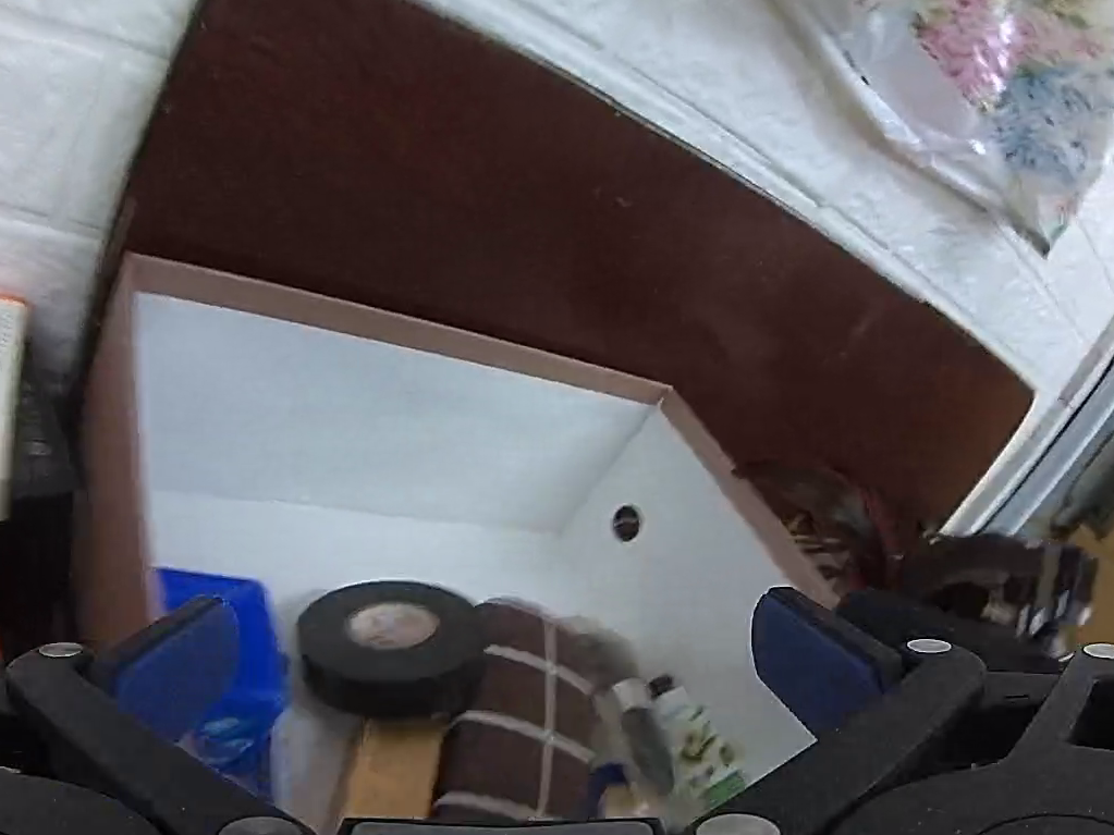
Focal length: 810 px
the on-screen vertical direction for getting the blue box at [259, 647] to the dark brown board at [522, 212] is up
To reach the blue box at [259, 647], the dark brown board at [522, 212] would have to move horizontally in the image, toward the left.
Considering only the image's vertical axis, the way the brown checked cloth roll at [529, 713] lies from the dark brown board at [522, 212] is down.
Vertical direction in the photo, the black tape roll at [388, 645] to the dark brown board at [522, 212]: up.
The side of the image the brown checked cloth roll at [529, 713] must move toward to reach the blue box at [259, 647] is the left.
